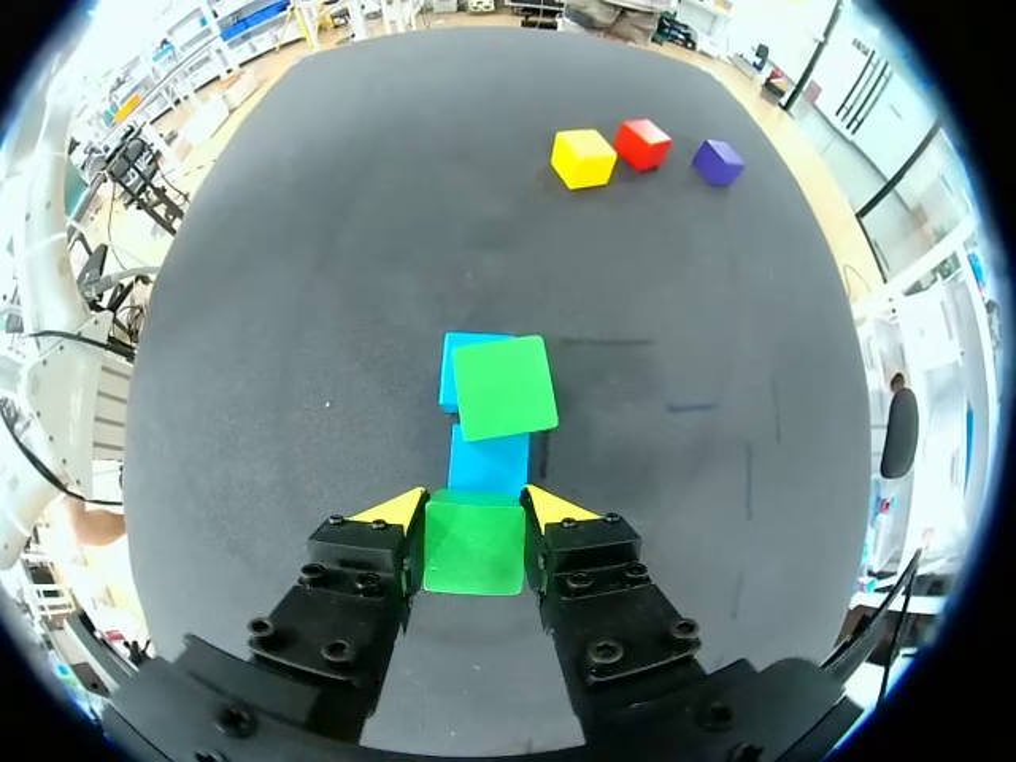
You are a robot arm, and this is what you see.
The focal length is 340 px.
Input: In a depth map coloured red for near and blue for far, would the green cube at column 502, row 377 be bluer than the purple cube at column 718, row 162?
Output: no
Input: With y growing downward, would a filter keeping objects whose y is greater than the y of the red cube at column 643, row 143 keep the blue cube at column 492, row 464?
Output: yes
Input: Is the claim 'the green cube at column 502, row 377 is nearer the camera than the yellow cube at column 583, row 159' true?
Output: yes
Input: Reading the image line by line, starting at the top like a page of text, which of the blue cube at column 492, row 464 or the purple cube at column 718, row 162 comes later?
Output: the blue cube
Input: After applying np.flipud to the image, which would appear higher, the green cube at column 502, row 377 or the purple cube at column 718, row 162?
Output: the green cube
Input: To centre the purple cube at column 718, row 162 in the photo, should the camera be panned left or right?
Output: right
